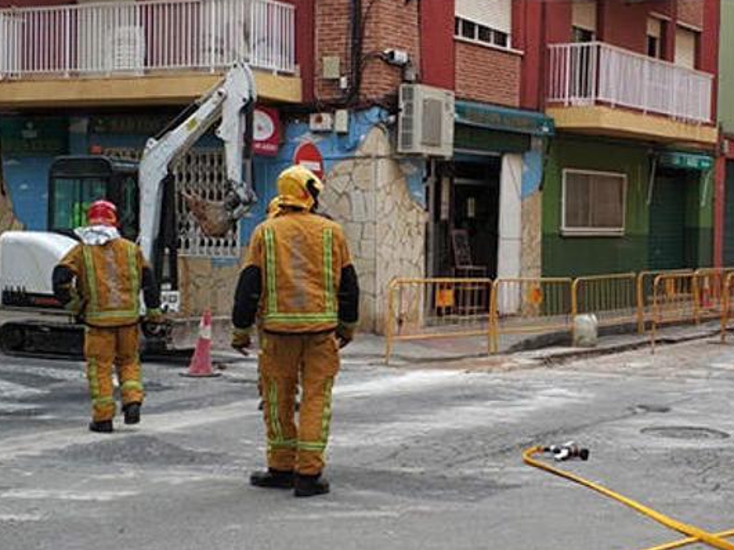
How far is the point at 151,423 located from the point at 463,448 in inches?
101

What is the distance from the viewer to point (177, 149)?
1421 centimetres

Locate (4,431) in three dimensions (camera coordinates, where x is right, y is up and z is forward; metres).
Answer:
(-2.79, -1.21, 9.83)

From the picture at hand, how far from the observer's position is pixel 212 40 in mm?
17377

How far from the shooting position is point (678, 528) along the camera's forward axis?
6661 mm

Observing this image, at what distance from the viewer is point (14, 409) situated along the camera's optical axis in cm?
1099

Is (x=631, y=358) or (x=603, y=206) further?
(x=603, y=206)

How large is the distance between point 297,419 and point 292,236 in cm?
109

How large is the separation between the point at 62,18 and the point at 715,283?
410 inches

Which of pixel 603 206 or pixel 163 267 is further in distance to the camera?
pixel 603 206

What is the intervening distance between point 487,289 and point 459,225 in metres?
4.29

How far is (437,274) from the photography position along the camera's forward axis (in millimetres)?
20183

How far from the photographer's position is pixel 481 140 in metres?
19.8

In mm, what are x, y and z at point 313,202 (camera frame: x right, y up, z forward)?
(-313, 421, 7482)

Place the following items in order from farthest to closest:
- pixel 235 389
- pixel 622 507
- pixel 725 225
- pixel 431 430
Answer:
pixel 725 225 → pixel 235 389 → pixel 431 430 → pixel 622 507

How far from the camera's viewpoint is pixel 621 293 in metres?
18.9

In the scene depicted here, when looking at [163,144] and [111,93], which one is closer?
[163,144]

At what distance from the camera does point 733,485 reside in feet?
26.2

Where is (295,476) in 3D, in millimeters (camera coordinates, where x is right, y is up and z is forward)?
(-414, -1158, 7447)

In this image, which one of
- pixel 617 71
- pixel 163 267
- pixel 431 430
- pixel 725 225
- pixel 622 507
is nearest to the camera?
pixel 622 507

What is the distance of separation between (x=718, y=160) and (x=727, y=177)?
4.25 feet

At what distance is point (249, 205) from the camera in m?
13.8

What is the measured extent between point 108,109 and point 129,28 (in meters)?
1.59
